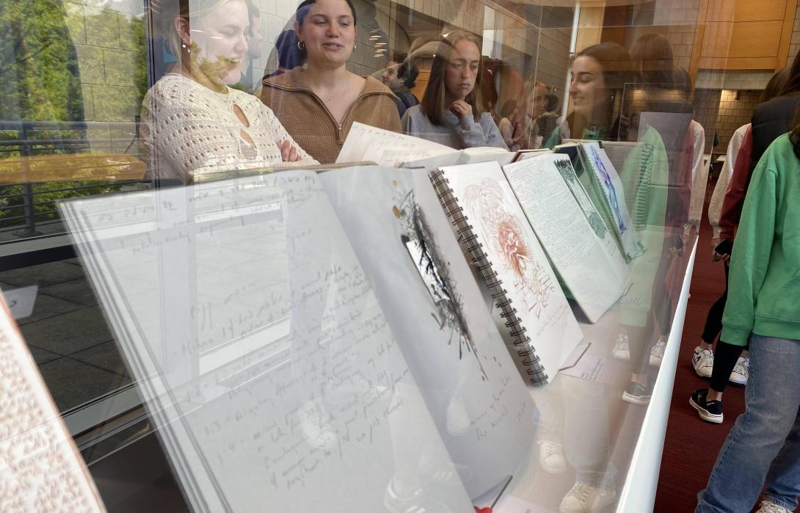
Prompt: What is the direct line distance between the spiral-bound notebook @ (508, 266) and the spiral binding wire @ (489, 279)? Answer in a sentence.
Response: In the real scene, the spiral-bound notebook @ (508, 266) and the spiral binding wire @ (489, 279) are separated by 5.4cm, point to point.

Prompt: What does the open book @ (300, 347) measure across? Answer in a sentence.
Response: The real width of the open book @ (300, 347) is roughly 34.6cm.

Prompt: Give me a length estimate for the spiral binding wire @ (489, 279). Answer in a sentence.
Response: The longest measurement of the spiral binding wire @ (489, 279) is around 25.9cm.

Prompt: Okay, the spiral binding wire @ (489, 279) versus the open book @ (300, 347): which one's closer to the camera? Answer in a sentence.
Response: For the spiral binding wire @ (489, 279) versus the open book @ (300, 347), closer to the camera is the open book.

